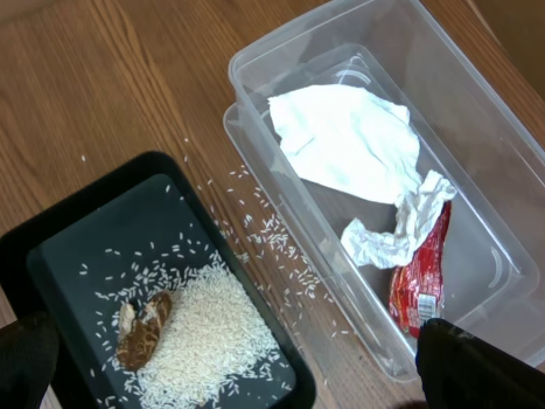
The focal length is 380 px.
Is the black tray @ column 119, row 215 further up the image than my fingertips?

Yes.

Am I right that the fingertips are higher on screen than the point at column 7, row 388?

Yes.

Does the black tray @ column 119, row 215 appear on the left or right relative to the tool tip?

Easy: left.

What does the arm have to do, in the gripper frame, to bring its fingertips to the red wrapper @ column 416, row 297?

Shift 16.7 centimetres right, 16.8 centimetres down and 21.0 centimetres forward.

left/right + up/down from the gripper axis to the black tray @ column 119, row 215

The in-plane displacement from the gripper axis to the black tray @ column 119, row 215 amounts to 12.2 centimetres left and 11.1 centimetres down.

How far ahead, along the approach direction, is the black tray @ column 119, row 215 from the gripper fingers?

Roughly 26.7 centimetres ahead of the tips.

